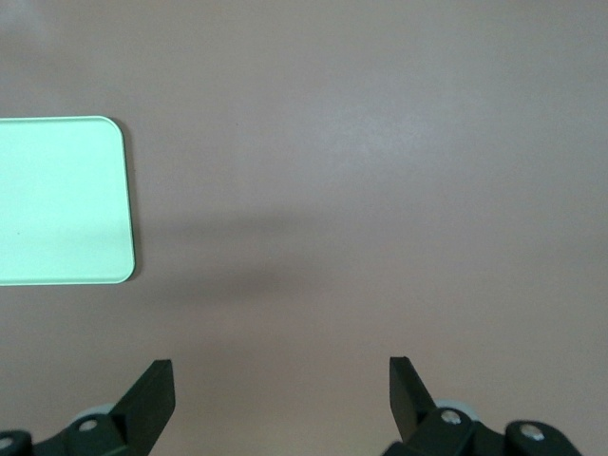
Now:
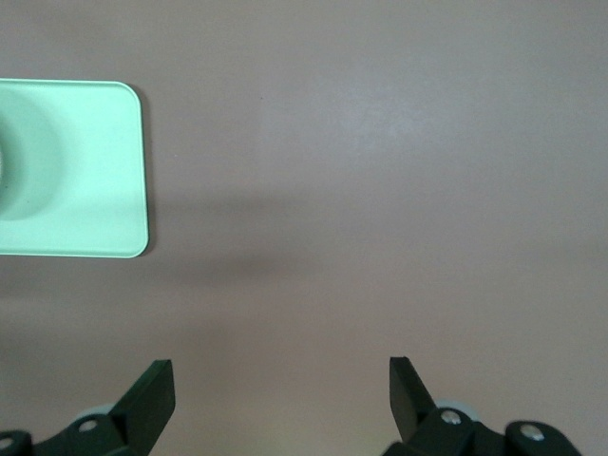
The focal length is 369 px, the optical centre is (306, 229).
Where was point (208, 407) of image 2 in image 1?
[200, 427]
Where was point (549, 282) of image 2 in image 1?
[528, 287]
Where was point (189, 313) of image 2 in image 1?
[177, 335]
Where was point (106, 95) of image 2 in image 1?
[89, 129]
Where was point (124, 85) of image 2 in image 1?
[106, 118]
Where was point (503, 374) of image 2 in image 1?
[490, 381]
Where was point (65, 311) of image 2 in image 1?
[56, 338]
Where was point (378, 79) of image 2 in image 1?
[347, 100]
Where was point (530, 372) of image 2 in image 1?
[517, 378]
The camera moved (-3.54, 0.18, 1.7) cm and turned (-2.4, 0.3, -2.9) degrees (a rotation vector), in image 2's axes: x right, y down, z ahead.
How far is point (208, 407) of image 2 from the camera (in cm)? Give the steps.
In image 1: (200, 427)
Lens distortion: small
Without the rotation = (200, 427) rotated by (2.4, -0.3, 2.9) degrees = (191, 402)
Shift in x = 191 − 208 = -17 px
Pixels from centre = 191 − 306 = -115 px
Depth = (focal length × move right − pixels from centre × move ahead) / shift = (369 × (-3.54) − (-115) × 1.7) / (-17) = (-1306.26 − (-195.5)) / (-17) = -1110.76 / (-17) = 65.3 cm
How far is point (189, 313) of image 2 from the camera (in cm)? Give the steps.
In image 1: (177, 335)
Lens distortion: small
Without the rotation = (177, 335) rotated by (2.4, -0.3, 2.9) degrees = (171, 312)
Shift in x = 171 − 189 = -18 px
Pixels from centre = 171 − 306 = -135 px
Depth = (focal length × move right − pixels from centre × move ahead) / shift = (369 × (-3.54) − (-135) × 1.7) / (-18) = (-1306.26 − (-229.5)) / (-18) = -1076.76 / (-18) = 59.8 cm
